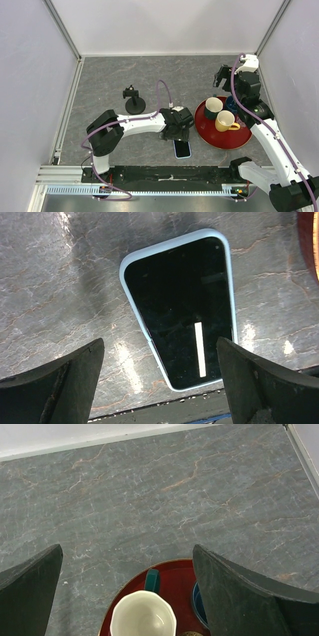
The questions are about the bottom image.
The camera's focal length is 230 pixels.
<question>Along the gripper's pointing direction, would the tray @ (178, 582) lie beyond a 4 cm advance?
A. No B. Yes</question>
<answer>B</answer>
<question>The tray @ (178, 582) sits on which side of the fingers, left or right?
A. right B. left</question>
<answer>A</answer>
